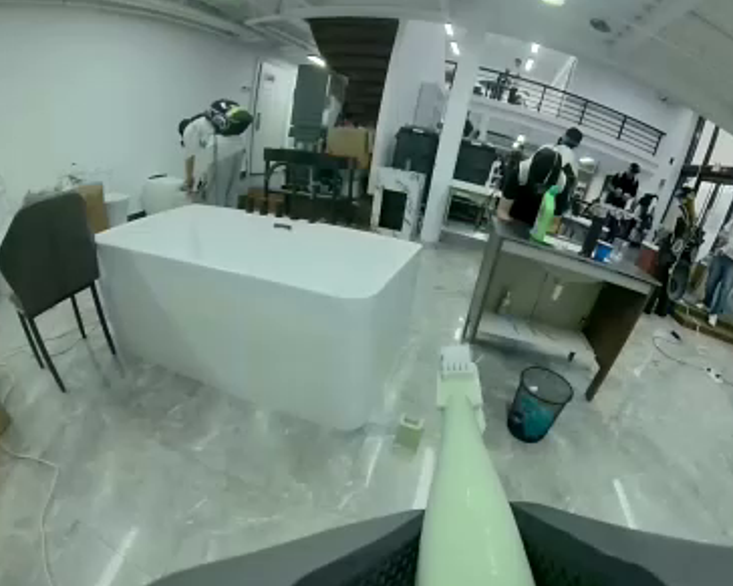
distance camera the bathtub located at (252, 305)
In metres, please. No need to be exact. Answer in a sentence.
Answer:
The range from the camera to the bathtub located at (252, 305) is 1.04 metres.
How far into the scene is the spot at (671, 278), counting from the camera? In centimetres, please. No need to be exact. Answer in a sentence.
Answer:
The spot at (671, 278) is at a depth of 237 centimetres.
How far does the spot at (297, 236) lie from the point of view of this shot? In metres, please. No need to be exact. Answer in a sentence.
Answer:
The estimated depth of the spot at (297, 236) from the camera is 1.62 metres.
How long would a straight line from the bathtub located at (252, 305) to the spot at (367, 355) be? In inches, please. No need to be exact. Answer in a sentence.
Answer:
distance from the bathtub located at (252, 305) to the spot at (367, 355) is roughly 16 inches
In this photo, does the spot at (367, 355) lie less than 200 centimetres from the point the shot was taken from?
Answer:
yes
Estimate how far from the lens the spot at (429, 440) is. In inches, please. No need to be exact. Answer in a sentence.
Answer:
The spot at (429, 440) sits 43 inches from the camera.
